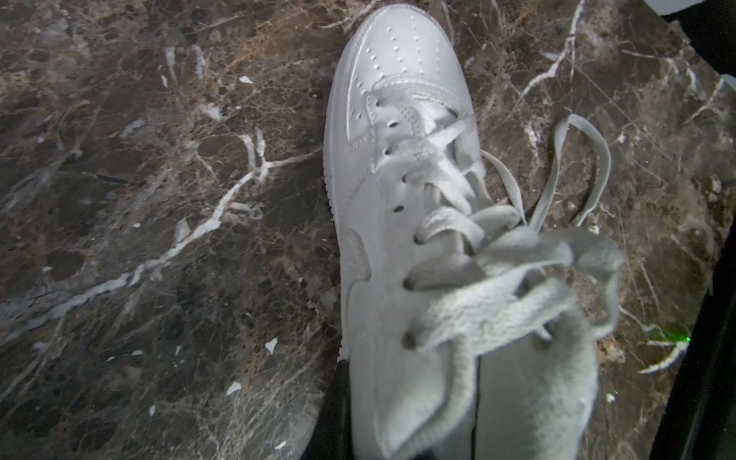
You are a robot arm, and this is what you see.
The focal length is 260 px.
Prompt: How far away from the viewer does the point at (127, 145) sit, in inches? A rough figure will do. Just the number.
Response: 6

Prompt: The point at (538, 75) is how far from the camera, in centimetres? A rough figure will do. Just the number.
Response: 23

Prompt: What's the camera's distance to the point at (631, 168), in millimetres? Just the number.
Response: 230

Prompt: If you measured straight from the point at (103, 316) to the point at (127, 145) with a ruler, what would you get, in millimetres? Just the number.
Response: 94

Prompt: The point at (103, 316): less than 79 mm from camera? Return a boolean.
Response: false

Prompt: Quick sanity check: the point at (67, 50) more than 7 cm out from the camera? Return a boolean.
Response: true

